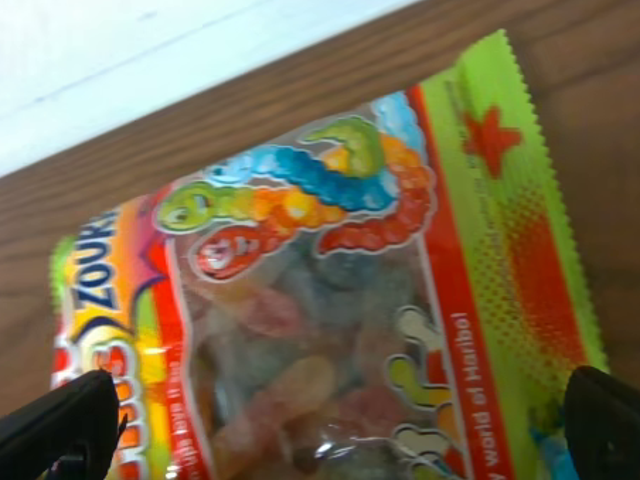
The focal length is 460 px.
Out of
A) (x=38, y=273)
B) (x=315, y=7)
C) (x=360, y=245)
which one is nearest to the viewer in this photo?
(x=360, y=245)

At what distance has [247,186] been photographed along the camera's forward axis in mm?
122

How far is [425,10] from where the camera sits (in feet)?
0.494

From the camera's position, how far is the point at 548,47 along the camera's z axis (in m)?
0.130

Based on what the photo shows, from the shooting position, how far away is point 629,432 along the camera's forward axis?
7.3 centimetres

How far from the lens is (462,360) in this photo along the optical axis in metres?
0.101

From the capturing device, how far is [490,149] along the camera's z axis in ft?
0.378

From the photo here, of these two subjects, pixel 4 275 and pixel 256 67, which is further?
pixel 4 275

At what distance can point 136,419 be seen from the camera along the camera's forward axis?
0.394 ft

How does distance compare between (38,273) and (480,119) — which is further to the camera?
(38,273)

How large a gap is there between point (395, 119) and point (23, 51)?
0.205 m

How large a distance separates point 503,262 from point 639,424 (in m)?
0.042

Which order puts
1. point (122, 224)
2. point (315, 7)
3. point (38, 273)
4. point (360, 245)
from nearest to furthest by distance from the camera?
point (360, 245), point (122, 224), point (315, 7), point (38, 273)

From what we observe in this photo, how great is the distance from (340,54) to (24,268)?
0.158m

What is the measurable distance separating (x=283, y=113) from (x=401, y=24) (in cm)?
5.0

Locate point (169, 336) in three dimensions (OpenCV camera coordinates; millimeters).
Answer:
(-39, 25, 122)

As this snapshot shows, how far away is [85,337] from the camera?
0.131 m

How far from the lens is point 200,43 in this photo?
0.188 m

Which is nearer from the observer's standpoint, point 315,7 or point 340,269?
point 340,269

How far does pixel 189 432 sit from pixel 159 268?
0.043m

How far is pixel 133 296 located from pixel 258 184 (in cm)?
4.6

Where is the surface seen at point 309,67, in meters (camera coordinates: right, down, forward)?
(-0.004, -0.062, 0.164)

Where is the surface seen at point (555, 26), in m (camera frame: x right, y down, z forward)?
(0.069, -0.063, 0.131)
